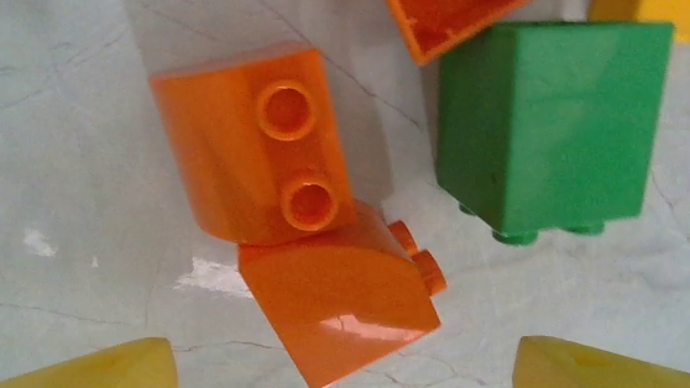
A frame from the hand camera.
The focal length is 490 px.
For someone facing the camera, would it be right to tell them the green brick located at [549, 106] is on their right compared to the orange lego located at [250, 121]?
A) yes B) no
B)
Suppose the frame gets spun around a half turn. Would the green brick located at [549, 106] then be to the right or left of the orange lego located at [250, 121]?
A) left B) right
A)
